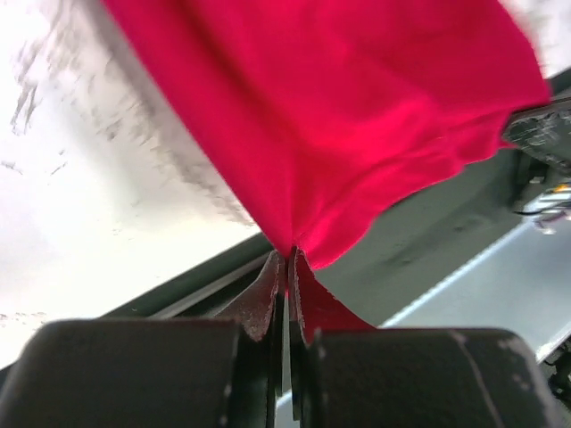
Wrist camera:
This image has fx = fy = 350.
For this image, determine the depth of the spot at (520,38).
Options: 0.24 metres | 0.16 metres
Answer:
0.16 metres
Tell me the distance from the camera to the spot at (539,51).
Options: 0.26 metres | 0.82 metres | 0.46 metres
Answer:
0.26 metres
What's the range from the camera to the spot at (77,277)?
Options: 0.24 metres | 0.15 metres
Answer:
0.15 metres
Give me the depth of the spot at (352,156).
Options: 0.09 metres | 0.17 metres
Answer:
0.17 metres
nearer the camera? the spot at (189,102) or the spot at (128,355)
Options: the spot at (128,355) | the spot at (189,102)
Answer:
the spot at (128,355)
